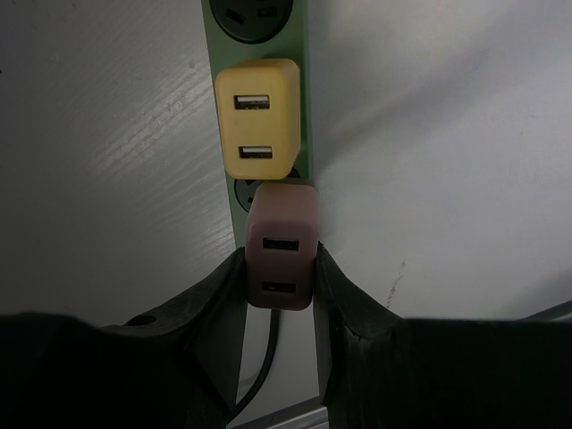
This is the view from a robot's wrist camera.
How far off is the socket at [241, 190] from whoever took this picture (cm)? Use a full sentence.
The image puts the socket at [241, 190] at a depth of 18.8 centimeters.

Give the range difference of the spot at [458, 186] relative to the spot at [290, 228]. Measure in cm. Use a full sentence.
How much farther the spot at [458, 186] is than the spot at [290, 228] from the camera: 8.6 centimeters.

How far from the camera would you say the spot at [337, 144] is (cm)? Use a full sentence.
Seen from the camera, the spot at [337, 144] lies at a depth of 20.4 centimeters.

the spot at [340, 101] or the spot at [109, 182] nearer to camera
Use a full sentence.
Checking the spot at [340, 101] against the spot at [109, 182], the one with less depth is the spot at [340, 101].

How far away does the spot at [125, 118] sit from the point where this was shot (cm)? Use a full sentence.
From where the picture was taken, the spot at [125, 118] is about 20.8 centimeters away.

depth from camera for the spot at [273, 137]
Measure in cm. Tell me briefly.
The depth of the spot at [273, 137] is 12.3 centimeters.

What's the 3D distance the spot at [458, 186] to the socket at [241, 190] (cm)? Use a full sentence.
Going straight from the spot at [458, 186] to the socket at [241, 190] covers 12.8 centimeters.

